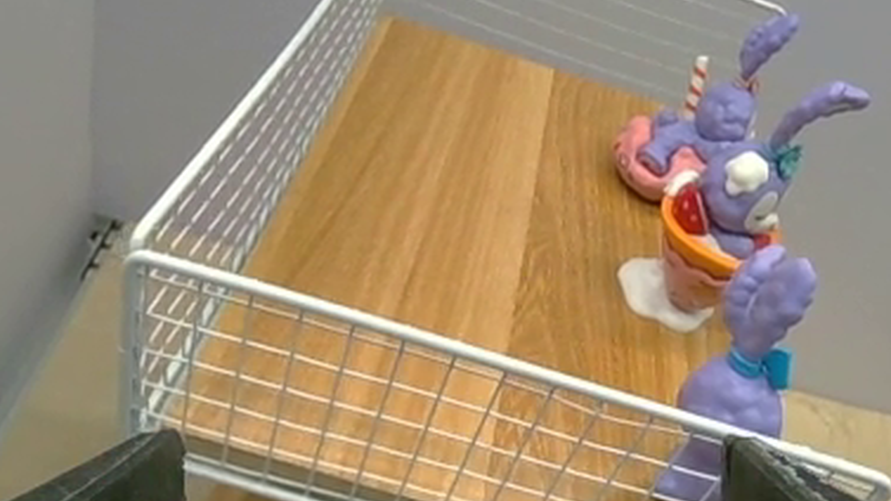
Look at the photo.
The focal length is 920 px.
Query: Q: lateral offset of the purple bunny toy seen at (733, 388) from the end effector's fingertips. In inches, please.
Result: Right by 2.9 in.
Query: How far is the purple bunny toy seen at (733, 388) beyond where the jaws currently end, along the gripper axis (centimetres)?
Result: About 7.4 cm.
